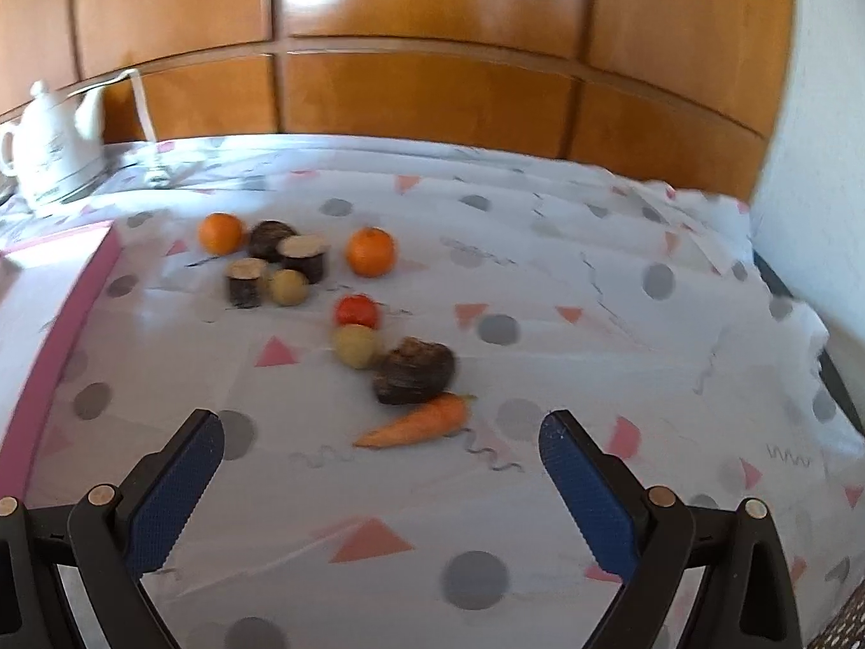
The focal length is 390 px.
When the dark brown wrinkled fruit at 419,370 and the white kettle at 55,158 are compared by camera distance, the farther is the white kettle.
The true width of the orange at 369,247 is 3.9 cm.
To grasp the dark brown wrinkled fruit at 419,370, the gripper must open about 4.0 cm.
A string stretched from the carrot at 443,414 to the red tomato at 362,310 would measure 8.8 cm.
